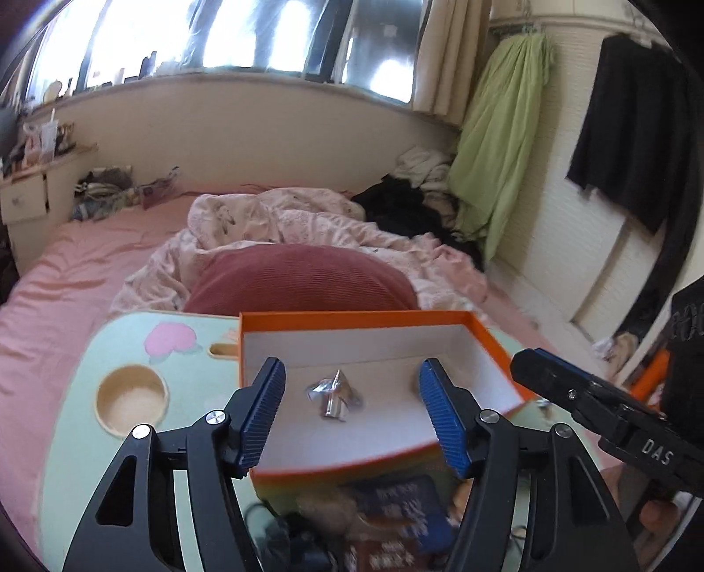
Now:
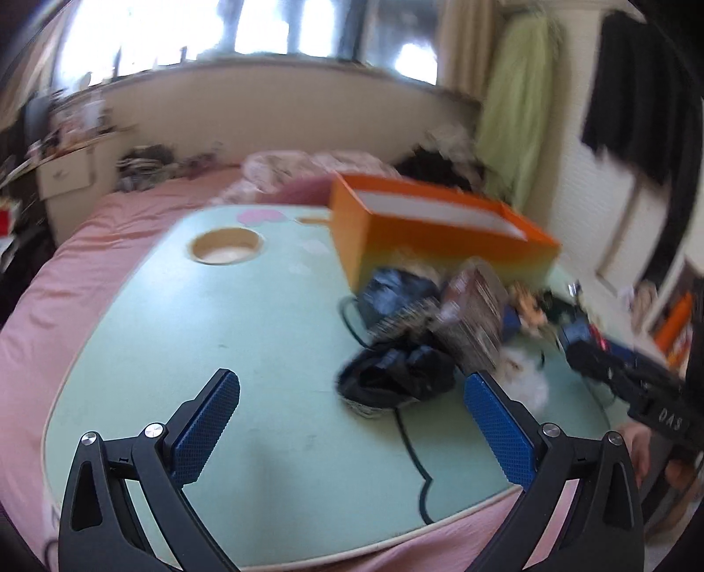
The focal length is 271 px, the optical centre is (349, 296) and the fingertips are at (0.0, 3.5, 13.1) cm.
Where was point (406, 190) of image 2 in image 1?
[332, 323]
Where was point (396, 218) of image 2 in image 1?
[291, 473]
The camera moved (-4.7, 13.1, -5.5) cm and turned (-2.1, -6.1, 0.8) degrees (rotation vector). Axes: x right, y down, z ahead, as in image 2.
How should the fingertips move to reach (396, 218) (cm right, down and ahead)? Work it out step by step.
Same point in image 1: (291, 473)
Lens distortion: too large to triangulate
Depth ≈ 16.8 cm
Right of the camera ≈ 3.0 cm
Down from the camera ≈ -5.0 cm
From the fingertips = (right, down, depth) − fingertips = (3.0, -5.0, 16.8) − (0.0, 3.5, 13.1) = (3.0, -8.5, 3.7) cm
Between the fingers? no
